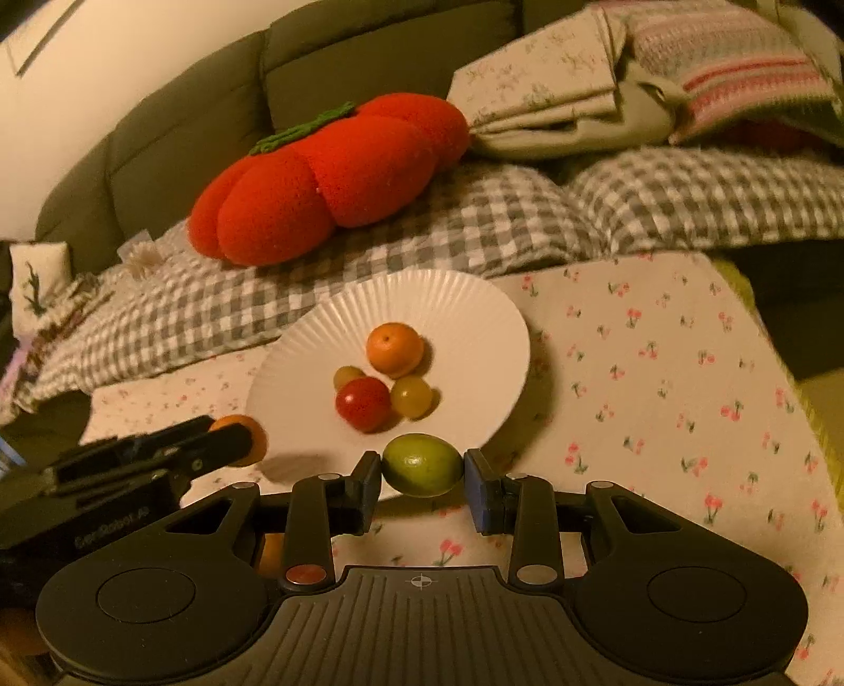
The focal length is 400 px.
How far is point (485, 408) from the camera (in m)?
0.229
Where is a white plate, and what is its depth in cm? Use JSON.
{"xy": [473, 327], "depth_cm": 28.6}
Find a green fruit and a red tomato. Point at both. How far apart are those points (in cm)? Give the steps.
Green fruit: at (420, 465), depth ≈ 13.1 cm
Red tomato: at (362, 403), depth ≈ 26.0 cm
Gap in the image plane ≈ 4.1 cm
Depth gap = 26.0 - 13.1 = 12.9 cm
Straight-line distance = √(gap in the image plane² + depth gap²) = √(4.1² + 12.9²) = 13.5 cm
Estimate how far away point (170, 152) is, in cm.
74.5
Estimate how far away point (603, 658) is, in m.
0.037
